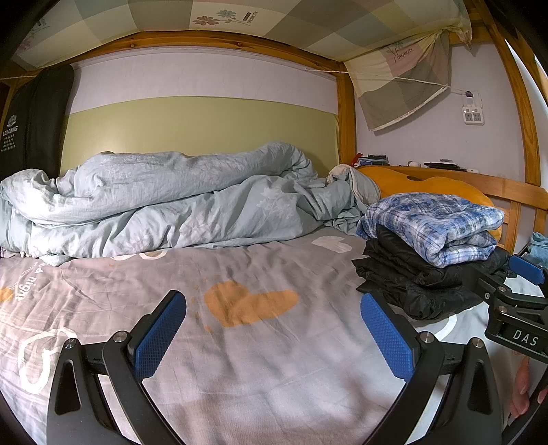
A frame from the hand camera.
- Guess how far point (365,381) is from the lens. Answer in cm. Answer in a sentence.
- The distance between the lens and point (365,381) is 13.9 cm.
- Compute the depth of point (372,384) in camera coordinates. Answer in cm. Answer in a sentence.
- The z-distance from the camera to point (372,384) is 13.3 cm.
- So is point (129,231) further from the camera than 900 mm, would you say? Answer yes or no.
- no
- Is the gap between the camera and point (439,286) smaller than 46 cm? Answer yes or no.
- yes
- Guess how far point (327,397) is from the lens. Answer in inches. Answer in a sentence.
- Point (327,397) is at a depth of 5.1 in.
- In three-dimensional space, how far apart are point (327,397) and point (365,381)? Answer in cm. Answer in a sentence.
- The direct distance between point (327,397) and point (365,381) works out to 3.9 cm.
